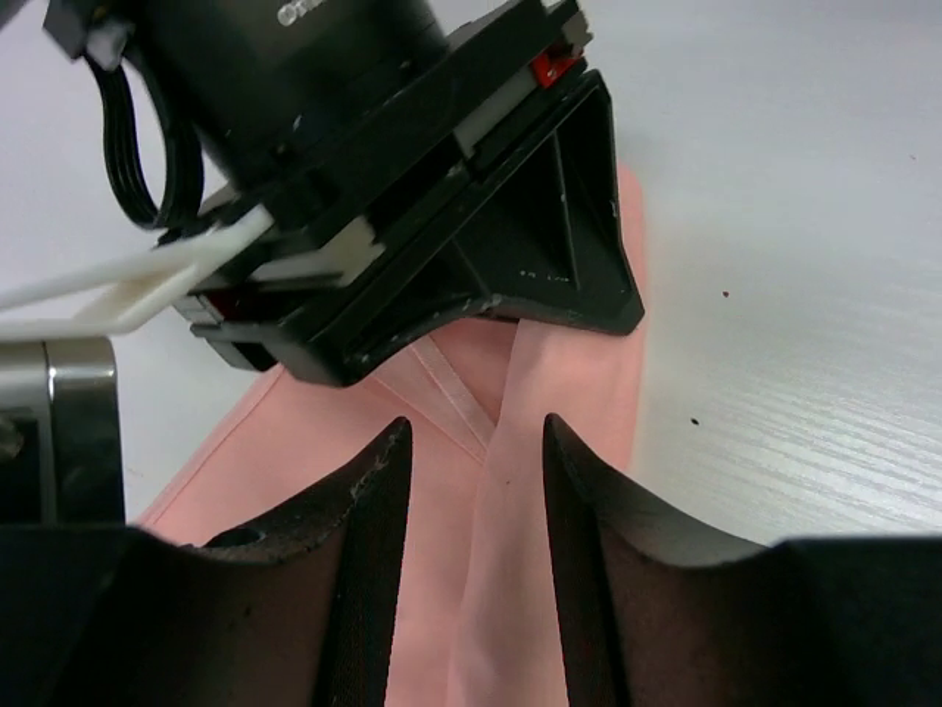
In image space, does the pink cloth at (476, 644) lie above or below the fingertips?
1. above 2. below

2

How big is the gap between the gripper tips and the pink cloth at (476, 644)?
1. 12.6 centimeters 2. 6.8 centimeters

2

